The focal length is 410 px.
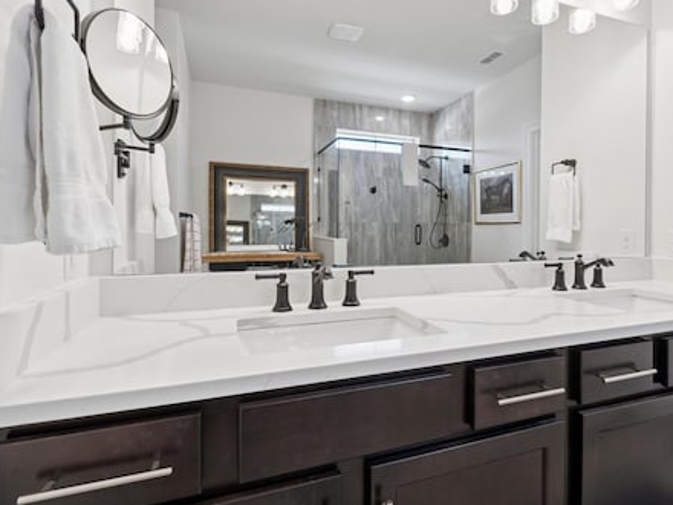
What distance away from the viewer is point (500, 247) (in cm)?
164

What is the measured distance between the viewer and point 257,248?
1372 mm

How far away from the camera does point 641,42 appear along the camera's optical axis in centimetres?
177

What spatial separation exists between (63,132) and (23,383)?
0.41m

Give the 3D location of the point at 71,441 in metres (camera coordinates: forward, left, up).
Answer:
(0.68, 0.39, -0.28)

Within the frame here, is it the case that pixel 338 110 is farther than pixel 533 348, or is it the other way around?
pixel 338 110

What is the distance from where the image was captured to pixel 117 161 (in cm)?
122

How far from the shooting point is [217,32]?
1343 mm

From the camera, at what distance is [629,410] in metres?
1.00

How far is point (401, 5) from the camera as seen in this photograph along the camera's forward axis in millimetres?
1461

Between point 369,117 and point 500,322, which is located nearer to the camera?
point 500,322

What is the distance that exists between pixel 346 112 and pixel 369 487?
1.15 m

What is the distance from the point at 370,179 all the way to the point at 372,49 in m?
0.49

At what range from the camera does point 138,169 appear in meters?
1.27

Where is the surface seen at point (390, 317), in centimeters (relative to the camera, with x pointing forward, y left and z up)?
(128, -18, -20)

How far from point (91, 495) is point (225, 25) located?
129 centimetres

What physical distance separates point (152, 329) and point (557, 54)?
188cm

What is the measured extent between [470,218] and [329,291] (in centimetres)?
64

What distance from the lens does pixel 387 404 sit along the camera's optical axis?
2.68 ft

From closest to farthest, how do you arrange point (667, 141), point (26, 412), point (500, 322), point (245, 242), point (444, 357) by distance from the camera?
point (26, 412) < point (444, 357) < point (500, 322) < point (245, 242) < point (667, 141)

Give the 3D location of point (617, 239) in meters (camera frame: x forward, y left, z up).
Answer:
(1.80, -1.35, 0.06)

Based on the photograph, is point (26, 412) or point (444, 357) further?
point (444, 357)

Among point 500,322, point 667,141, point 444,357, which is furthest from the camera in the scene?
point 667,141
